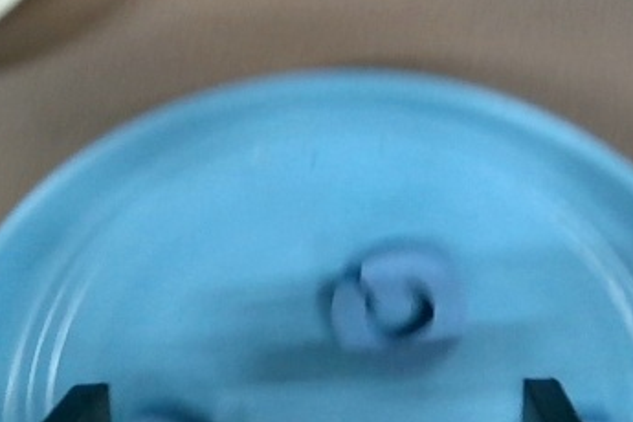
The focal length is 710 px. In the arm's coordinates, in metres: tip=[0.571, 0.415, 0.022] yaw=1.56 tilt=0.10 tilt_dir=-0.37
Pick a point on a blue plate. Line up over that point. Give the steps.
Blue plate: pixel (140, 246)
Going straight down, the gripper lands at: (323, 354)
Offset right in the image ≈ -0.043 m
Offset up in the image ≈ 0.031 m
Image right, in the arm's axes = (cos(yaw), sin(yaw)) = (cos(1.56), sin(1.56)) = (0.011, 1.000)
Image up, in the arm's axes = (-sin(yaw), cos(yaw)) = (-1.000, 0.011)
Move = offset right × image right + offset up × image up = -0.043 × (0.011, 1.000) + 0.031 × (-1.000, 0.011) = (-0.031, -0.043) m
Goal = tip + move = (0.571, 0.415) + (-0.031, -0.043) = (0.540, 0.372) m
Distance to move = √((-0.031)² + (-0.043)²) = 0.053 m
Lined up before the move (within 0.02 m)? 0.053 ≥ 0.02, so no
